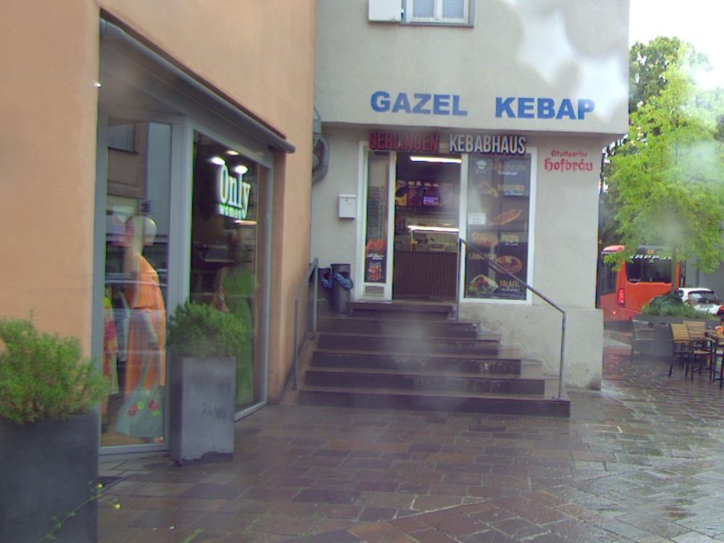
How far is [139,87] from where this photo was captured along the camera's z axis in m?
5.85

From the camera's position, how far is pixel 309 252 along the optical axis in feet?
35.1

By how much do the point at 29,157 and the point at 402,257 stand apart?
10.3 meters

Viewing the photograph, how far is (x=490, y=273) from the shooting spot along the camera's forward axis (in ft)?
33.6

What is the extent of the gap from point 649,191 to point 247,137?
9192mm

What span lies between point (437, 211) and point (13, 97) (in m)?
13.2

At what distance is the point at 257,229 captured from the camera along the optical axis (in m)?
8.40

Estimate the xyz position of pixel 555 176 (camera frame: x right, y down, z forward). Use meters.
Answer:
(2.72, -1.30, 10.10)

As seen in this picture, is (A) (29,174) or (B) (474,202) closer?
(A) (29,174)

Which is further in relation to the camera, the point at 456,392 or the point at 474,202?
the point at 474,202

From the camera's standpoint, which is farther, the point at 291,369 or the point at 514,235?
the point at 514,235

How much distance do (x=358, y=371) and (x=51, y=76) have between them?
4915mm

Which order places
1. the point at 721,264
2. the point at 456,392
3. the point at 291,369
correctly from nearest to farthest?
the point at 456,392, the point at 291,369, the point at 721,264

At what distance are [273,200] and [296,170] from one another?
806 millimetres

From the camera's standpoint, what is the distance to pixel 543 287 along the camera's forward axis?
10.1 metres

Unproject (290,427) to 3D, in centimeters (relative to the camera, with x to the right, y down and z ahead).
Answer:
(-78, 169, 852)

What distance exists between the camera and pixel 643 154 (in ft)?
51.3

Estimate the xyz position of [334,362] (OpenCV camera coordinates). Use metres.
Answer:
(-0.30, 1.03, 8.84)

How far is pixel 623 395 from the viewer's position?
930cm

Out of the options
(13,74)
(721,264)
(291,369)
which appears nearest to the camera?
(13,74)

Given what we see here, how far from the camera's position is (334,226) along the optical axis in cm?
1061

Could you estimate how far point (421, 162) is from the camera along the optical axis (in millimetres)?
13064

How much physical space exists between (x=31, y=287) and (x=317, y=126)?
6835mm
